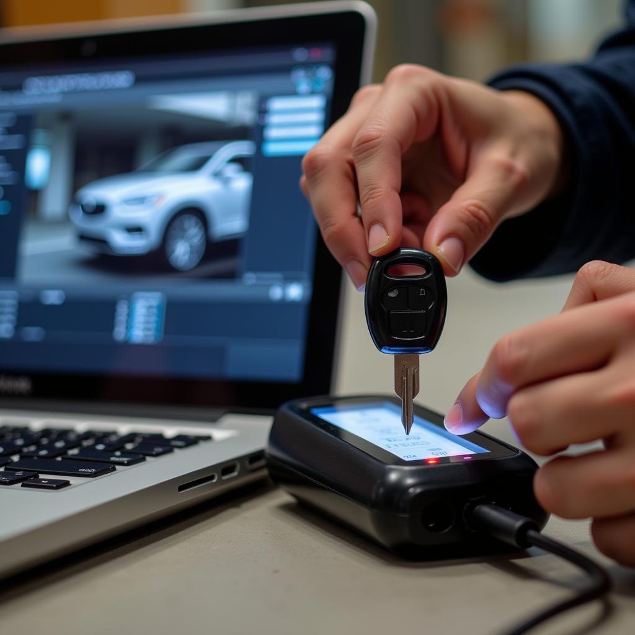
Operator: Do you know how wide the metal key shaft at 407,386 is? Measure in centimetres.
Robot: That'd be about 1.0 cm.
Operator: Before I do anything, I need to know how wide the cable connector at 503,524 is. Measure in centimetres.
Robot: I'd estimate 1.2 cm.
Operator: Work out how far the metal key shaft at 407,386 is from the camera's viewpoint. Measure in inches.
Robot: That's 17.6 in.
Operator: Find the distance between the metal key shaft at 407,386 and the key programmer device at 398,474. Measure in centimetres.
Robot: The distance is about 5.8 cm.
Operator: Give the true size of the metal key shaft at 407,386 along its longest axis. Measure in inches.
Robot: Somewhere around 1.3 in.
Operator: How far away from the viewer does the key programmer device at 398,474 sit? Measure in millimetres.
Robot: 399 mm from the camera.
